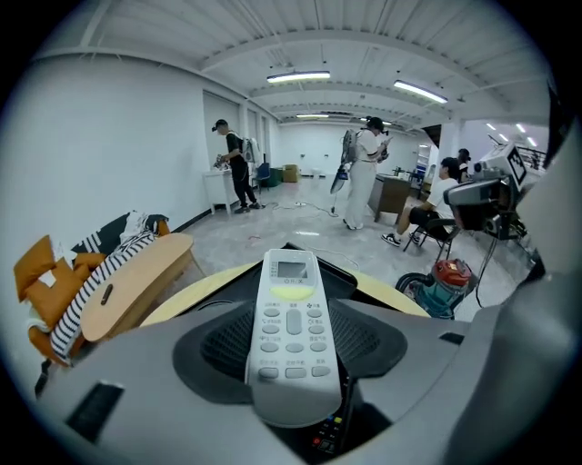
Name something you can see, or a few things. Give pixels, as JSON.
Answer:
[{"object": "black remote", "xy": [329, 434]}, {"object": "white remote", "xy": [291, 336]}]

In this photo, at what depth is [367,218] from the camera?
2.290m

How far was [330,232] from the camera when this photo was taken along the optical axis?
186.6cm

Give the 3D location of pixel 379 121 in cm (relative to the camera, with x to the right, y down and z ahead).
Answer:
(108.7, -138.5, 119.6)

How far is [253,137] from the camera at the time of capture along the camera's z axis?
3.843 metres

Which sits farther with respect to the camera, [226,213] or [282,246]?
[226,213]

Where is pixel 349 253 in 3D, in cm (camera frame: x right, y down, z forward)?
(68.0, 20.5, 147.8)

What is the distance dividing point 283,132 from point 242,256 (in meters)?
6.253

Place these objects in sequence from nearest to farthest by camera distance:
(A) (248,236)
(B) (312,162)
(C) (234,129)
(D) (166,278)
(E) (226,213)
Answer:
(D) (166,278)
(A) (248,236)
(E) (226,213)
(C) (234,129)
(B) (312,162)

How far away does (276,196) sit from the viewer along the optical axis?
3.414m

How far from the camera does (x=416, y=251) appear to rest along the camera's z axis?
4.735 feet

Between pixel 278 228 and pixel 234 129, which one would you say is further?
pixel 234 129

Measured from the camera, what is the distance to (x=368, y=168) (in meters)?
1.489

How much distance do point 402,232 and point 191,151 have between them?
3390 mm

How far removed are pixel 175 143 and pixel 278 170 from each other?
3354 mm

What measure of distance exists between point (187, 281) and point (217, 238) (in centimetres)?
77.7

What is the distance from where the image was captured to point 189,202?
6.723 feet

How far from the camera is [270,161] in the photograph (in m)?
5.068
